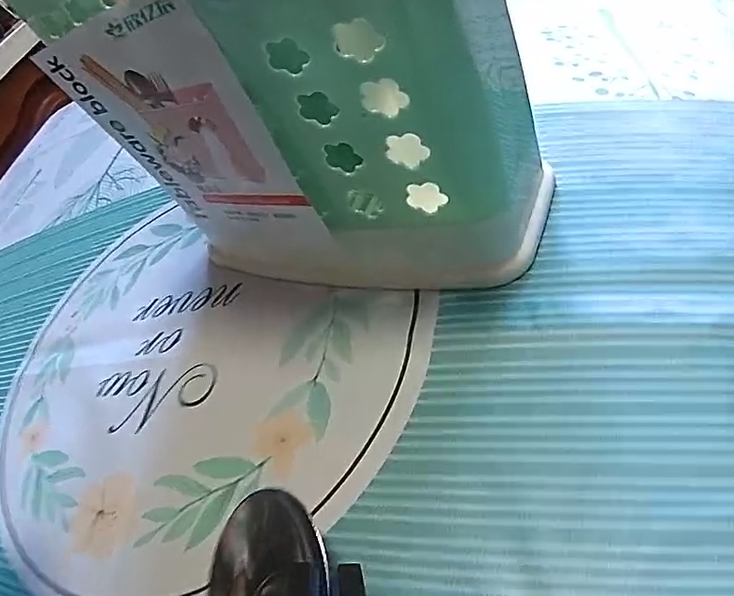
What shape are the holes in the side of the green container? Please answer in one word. Flowers
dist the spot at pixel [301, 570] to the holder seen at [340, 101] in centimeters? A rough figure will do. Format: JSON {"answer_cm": 11}
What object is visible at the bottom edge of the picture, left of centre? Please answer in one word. Spoon
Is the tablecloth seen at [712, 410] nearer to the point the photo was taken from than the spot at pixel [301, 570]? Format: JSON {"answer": false}
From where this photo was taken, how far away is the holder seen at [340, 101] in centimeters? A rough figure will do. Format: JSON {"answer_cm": 14}
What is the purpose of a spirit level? A spirit level is used to check whether a surface is perfectly horizontal or vertical.
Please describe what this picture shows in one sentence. A green and white plastic container with flower-shaped holes and a printed label stands on a teal striped surface decorated with a floral oval and lettering, while a shiny, dark, rounded metal object appears at the bottom edge.
